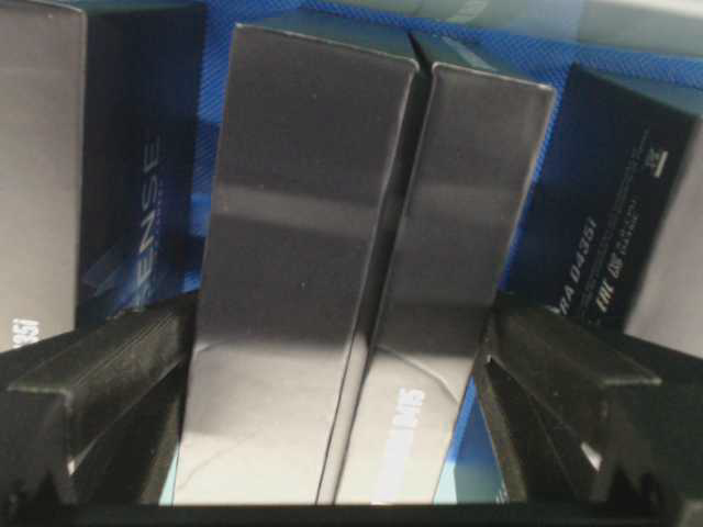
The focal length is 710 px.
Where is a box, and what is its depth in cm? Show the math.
Pixel: (364, 275)
Edges: (203, 263), (367, 285)
Apparent size = √((367 - 203)² + (285 - 263)²) = 165 px
True size ≈ 3.0 cm
Distance from the camera = focal length · true size / apparent size = 710 · 3.0 / 165 = 12.9 cm
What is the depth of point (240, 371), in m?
0.138
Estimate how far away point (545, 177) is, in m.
0.207
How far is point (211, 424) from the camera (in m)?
0.144
